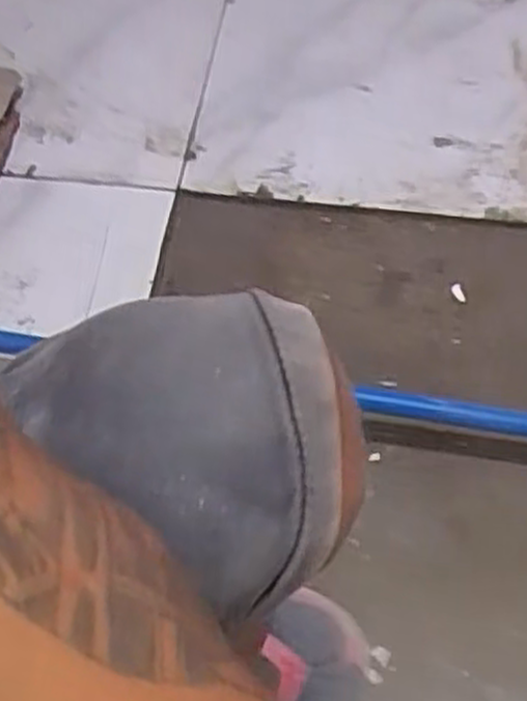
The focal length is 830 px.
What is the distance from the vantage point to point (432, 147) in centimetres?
86.3

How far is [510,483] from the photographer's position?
0.713 meters

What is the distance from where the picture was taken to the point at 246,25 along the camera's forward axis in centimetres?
99.4

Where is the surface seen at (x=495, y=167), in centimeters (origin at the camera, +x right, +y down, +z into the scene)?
(24.5, -19.3, 84.8)

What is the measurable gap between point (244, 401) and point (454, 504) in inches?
19.69

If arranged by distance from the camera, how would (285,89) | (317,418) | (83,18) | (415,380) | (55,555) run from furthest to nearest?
1. (83,18)
2. (285,89)
3. (415,380)
4. (317,418)
5. (55,555)

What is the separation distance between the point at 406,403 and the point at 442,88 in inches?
15.83

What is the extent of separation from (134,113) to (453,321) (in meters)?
0.418

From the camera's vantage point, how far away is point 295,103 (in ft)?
2.978

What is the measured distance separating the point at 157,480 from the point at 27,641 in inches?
2.53

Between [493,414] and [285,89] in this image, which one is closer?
[493,414]

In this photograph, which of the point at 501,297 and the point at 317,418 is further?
the point at 501,297

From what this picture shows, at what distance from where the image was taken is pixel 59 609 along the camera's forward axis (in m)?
0.189

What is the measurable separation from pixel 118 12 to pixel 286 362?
2.940ft

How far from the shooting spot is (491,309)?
0.789m

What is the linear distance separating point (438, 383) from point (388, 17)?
1.580 feet

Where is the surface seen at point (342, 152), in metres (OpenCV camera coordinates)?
(0.084, -0.209, 0.860)

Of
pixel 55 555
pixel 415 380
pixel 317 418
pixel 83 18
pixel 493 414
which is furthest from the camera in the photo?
pixel 83 18

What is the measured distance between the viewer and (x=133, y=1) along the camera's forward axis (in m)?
1.015

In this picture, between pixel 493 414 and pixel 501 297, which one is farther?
pixel 501 297

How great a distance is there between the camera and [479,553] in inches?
26.97

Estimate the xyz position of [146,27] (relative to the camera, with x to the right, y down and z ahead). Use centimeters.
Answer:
(-14.2, -39.7, 100.2)

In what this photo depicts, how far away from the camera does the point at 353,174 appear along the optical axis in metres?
0.850
